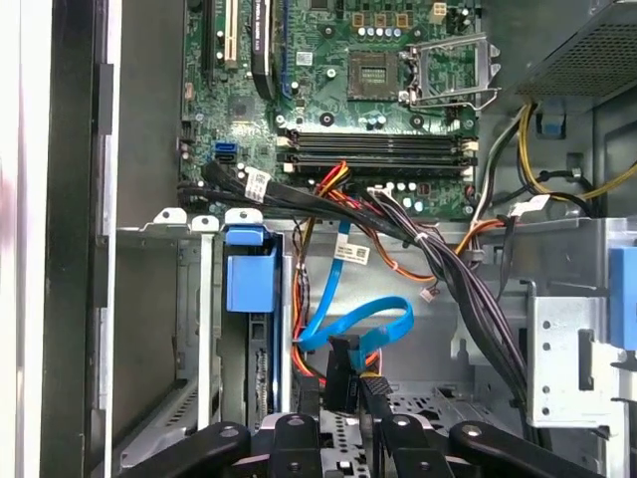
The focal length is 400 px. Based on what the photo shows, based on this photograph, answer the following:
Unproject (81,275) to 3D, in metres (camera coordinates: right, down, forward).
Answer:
(-0.100, 0.014, 0.167)

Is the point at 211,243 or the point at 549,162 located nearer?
the point at 211,243

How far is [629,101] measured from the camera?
304 millimetres

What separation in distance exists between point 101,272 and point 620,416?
246mm

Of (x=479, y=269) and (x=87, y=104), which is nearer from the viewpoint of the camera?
(x=87, y=104)

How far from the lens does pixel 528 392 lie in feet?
0.61

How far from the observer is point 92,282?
170mm

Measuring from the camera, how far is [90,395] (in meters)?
0.17

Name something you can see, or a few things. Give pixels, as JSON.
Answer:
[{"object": "looping blue disk wire", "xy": [391, 330]}]

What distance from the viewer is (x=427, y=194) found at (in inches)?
12.84

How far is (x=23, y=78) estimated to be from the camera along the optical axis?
13.49 inches

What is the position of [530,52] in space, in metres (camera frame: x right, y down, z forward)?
(0.144, -0.129, 0.263)

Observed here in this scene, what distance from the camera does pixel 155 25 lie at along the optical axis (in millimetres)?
261

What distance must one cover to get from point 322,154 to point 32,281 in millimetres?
275

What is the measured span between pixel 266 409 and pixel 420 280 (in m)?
0.18

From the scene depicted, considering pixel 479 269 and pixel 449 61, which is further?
pixel 449 61

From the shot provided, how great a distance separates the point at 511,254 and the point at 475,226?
0.185ft

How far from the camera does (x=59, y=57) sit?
0.17 metres
